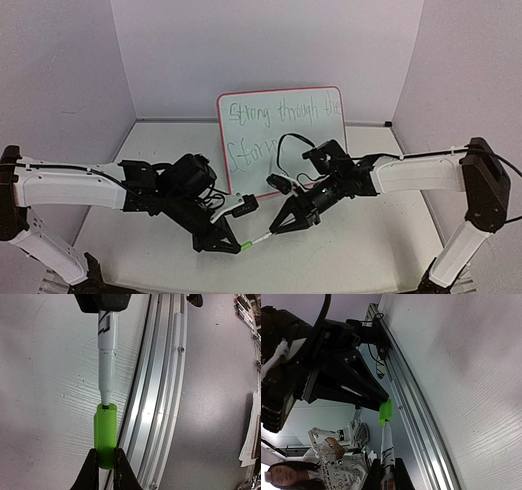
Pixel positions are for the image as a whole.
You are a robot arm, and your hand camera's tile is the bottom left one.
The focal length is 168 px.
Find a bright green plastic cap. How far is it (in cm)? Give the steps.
Position in the image: (105, 435)
Edge pixels: (94, 436), (116, 436)
Size in pixels = 116 - 94 = 22 px
Actual size ≈ 1.2 cm
Depth = focal length × actual size / size in pixels = 168 × 1.2 / 22 = 9.2 cm
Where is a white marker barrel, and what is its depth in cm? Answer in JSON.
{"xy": [107, 359], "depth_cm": 8.1}
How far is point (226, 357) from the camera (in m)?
0.361
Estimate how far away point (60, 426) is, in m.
0.203
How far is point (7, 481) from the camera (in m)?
0.159
